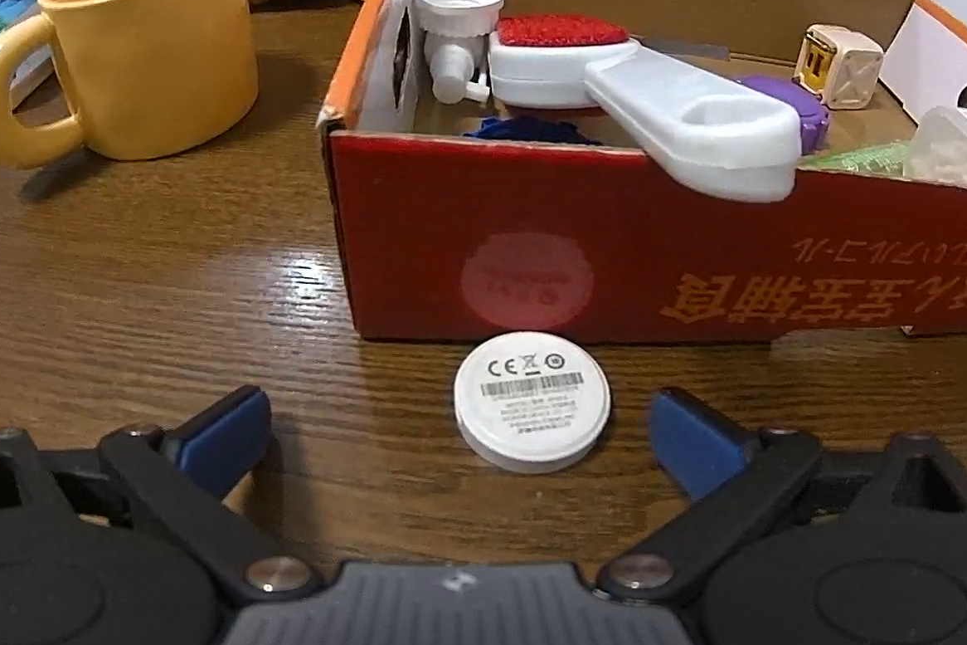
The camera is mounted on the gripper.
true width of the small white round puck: 4 centimetres
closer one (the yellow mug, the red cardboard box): the red cardboard box
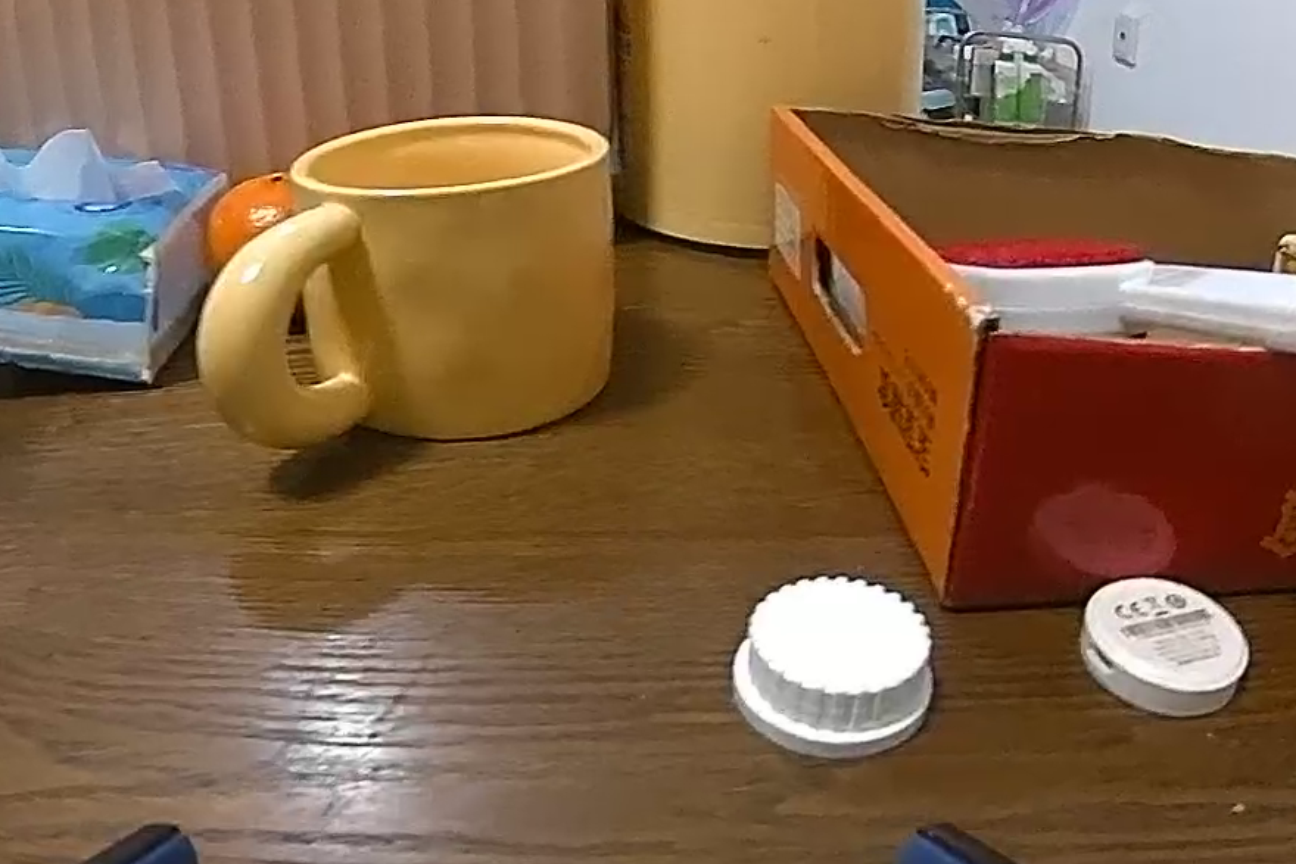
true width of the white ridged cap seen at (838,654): 4 centimetres
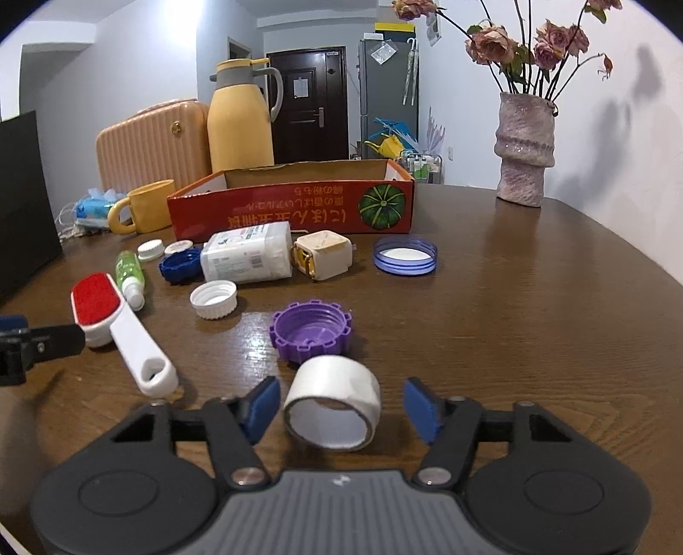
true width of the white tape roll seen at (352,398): 4 centimetres
